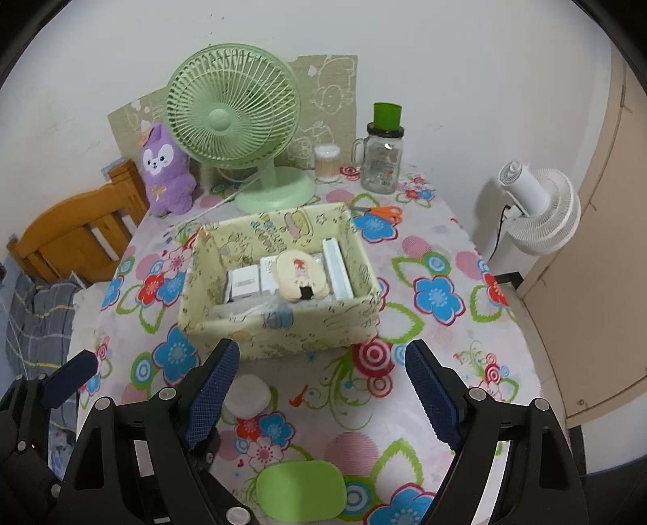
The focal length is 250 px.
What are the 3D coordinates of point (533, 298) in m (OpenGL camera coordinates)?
(1.166, -0.119, -1.003)

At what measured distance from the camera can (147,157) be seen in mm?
398

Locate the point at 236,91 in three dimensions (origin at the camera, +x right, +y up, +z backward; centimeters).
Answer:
(-10.7, 23.3, -23.6)

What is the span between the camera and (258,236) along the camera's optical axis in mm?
318

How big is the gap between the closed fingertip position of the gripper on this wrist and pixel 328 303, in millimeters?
86

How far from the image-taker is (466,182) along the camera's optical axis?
63.6 centimetres

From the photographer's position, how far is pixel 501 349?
0.872ft

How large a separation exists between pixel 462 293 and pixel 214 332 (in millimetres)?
329

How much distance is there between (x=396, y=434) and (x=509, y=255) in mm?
1190

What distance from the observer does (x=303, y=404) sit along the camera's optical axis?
24.8 cm

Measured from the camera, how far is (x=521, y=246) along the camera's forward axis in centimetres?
54.2

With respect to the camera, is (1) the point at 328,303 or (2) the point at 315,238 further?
(2) the point at 315,238

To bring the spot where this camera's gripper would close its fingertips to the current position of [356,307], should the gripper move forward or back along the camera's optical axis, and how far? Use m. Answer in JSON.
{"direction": "forward", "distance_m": 0.089}

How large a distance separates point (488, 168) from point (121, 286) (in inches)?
39.25

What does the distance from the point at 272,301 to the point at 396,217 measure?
0.961ft

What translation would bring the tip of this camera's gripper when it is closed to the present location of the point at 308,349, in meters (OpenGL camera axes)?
(-0.016, -0.045, -0.141)

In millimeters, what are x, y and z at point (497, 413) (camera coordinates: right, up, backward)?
(57, -44, -56)

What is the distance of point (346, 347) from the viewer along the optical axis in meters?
0.290

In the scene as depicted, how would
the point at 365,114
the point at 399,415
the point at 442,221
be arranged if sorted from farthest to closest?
the point at 365,114 > the point at 442,221 > the point at 399,415

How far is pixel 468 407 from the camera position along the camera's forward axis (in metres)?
0.064

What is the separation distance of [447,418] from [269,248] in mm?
306

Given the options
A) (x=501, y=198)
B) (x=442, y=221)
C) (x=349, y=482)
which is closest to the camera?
(x=349, y=482)

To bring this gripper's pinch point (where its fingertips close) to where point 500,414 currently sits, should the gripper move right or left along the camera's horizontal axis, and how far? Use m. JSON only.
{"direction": "right", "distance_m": 0.057}

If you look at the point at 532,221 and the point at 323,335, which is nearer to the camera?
the point at 323,335

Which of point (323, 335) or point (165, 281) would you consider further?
point (165, 281)

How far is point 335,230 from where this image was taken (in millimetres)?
333

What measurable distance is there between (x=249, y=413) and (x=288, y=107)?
0.381 m
